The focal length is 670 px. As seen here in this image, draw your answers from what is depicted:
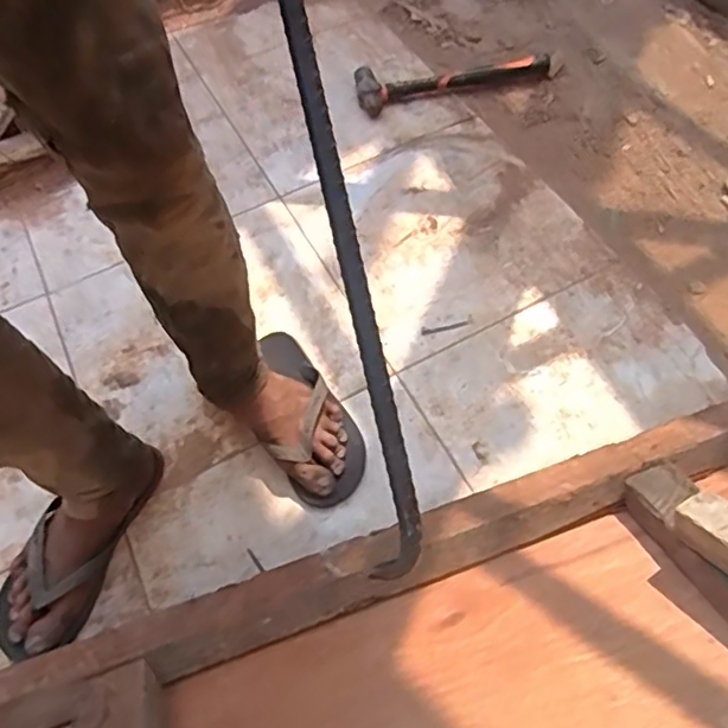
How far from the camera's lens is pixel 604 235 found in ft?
3.433

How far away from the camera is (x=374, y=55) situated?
51.21 inches

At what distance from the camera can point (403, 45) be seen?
130.9cm

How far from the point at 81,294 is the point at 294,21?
0.709m

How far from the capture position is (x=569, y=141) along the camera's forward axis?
1149 mm

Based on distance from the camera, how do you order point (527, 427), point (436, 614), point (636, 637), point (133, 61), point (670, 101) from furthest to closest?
1. point (670, 101)
2. point (527, 427)
3. point (436, 614)
4. point (636, 637)
5. point (133, 61)

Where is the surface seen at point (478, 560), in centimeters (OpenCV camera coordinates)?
(12.7, 21.6, 75.7)

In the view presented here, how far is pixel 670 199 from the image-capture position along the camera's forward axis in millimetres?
1082

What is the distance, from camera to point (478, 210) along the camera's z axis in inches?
42.56

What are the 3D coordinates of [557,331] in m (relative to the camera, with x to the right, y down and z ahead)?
(0.279, -0.048, 0.959)

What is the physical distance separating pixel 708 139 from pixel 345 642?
1.014 m

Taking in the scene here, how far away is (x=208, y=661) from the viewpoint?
0.716 m

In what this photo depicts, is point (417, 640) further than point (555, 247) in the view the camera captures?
No

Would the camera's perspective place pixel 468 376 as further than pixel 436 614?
Yes

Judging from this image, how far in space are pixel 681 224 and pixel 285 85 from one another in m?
0.761

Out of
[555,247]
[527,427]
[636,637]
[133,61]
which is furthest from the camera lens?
[555,247]

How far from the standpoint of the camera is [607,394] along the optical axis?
2.972 feet

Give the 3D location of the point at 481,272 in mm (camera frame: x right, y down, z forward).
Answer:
(181, -142, 1020)

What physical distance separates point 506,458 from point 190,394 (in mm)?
439

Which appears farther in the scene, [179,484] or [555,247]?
[555,247]

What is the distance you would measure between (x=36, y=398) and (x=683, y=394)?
777 mm

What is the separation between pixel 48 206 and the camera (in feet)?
3.756

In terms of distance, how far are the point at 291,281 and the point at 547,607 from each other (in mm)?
592
